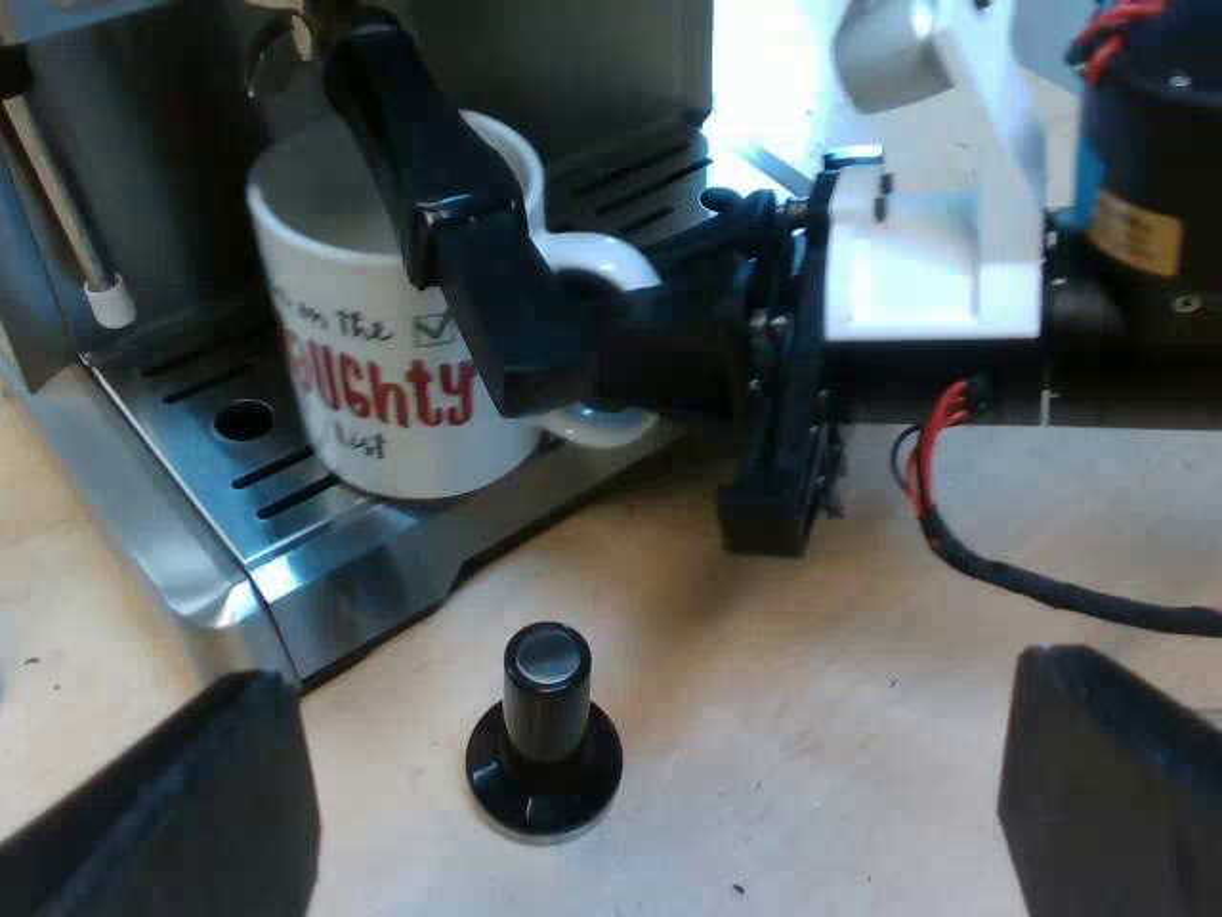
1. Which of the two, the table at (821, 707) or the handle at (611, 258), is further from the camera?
The table lies farther out.
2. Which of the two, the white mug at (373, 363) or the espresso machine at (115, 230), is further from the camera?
The espresso machine lies farther out.
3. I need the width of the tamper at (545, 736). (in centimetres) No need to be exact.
5 cm wide.
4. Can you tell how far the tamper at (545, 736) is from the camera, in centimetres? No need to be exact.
Maybe 34 cm.
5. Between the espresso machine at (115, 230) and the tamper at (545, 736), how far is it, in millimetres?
Around 212 mm, point to point.
